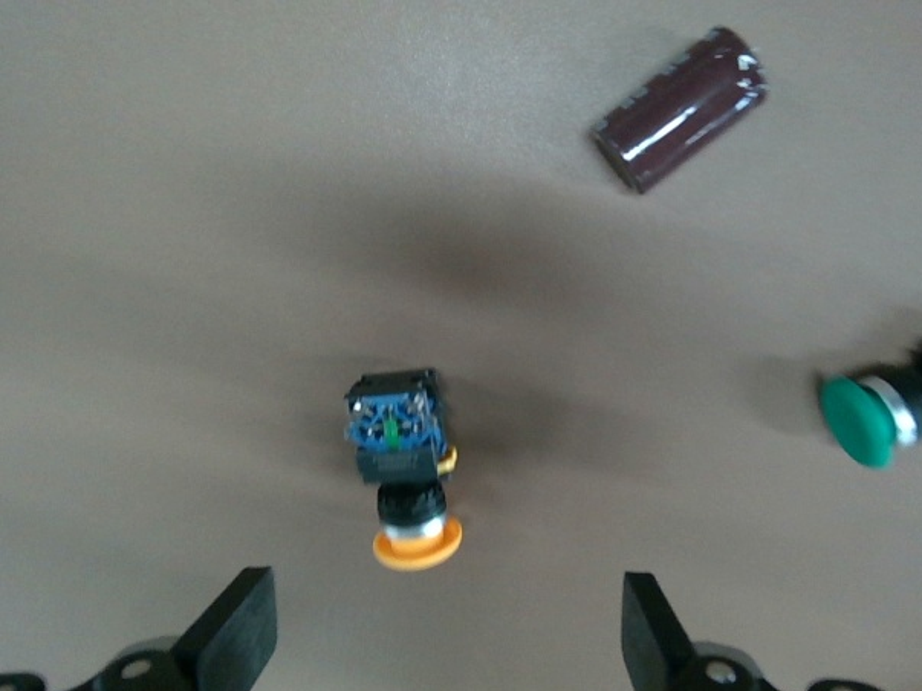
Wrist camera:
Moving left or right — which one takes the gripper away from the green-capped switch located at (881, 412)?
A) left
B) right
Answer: A) left
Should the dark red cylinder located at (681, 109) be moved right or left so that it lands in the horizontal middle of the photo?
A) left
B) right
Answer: A) left
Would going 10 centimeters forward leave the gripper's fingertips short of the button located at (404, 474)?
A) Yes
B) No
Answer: B) No
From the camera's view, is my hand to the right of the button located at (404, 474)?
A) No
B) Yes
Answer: B) Yes
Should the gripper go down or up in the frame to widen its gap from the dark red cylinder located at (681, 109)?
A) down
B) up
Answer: A) down
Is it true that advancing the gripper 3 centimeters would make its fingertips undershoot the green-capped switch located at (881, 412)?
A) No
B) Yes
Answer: B) Yes
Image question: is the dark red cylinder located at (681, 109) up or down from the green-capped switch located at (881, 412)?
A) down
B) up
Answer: B) up
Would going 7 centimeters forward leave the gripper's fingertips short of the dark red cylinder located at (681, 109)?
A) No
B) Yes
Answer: A) No
